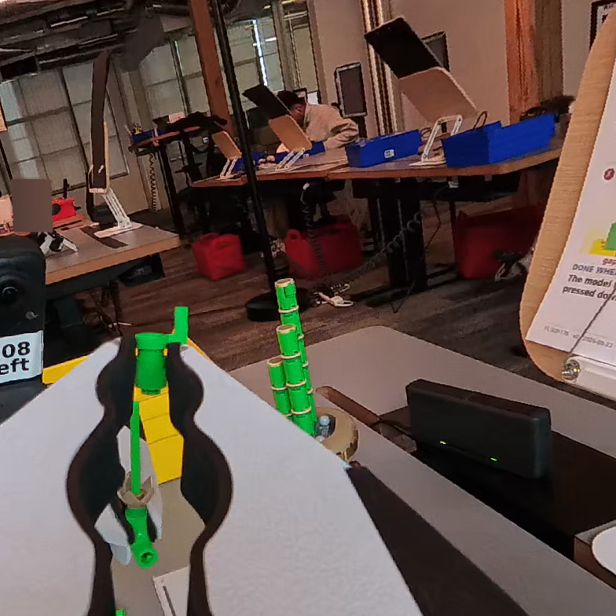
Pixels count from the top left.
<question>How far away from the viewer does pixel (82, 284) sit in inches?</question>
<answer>71.0</answer>
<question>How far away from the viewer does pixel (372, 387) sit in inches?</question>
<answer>30.7</answer>
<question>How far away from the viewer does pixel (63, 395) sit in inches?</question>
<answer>4.1</answer>
